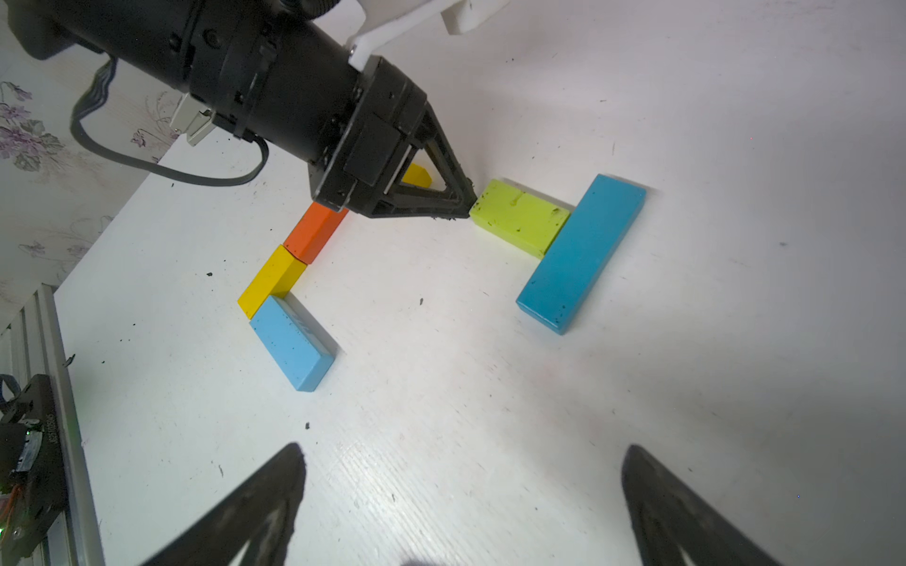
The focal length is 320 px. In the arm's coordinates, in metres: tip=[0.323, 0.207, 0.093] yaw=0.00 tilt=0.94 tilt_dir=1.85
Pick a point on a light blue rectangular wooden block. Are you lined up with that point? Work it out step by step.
Light blue rectangular wooden block: pixel (567, 272)
Spot straight below the gripper: (516, 451)
Offset right in the image ≈ 0.039 m
Offset up in the image ≈ 0.085 m
Image right, in the arm's axes = (cos(yaw), sin(yaw)) = (cos(0.00), sin(0.00)) = (1.000, 0.000)
Image up, in the arm's axes = (-sin(yaw), cos(yaw)) = (0.000, 1.000)
Move = offset right × image right + offset up × image up = 0.039 × (1.000, 0.000) + 0.085 × (0.000, 1.000) = (0.039, 0.085) m
Goal = tip + move = (0.323, 0.207) + (0.039, 0.085) = (0.362, 0.292) m
Length of the move = √(0.039² + 0.085²) = 0.094 m
Lined up (within 0.02 m)? 0.094 ≥ 0.02, so no
